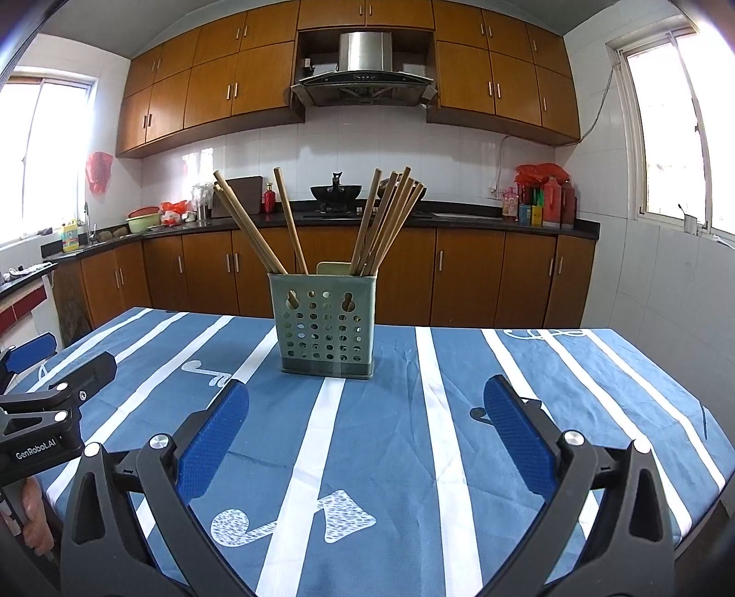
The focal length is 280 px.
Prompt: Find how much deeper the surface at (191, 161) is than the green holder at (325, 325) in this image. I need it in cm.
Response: 147.2 centimetres

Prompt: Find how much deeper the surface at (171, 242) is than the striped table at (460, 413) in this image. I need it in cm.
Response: 116.3 centimetres

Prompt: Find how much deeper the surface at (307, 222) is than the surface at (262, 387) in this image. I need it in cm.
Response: 109.9 centimetres

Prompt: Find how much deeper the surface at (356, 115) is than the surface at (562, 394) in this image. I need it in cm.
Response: 142.4 centimetres

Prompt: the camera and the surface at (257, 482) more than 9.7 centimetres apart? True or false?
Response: true

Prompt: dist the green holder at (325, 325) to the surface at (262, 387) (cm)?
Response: 12.0 centimetres

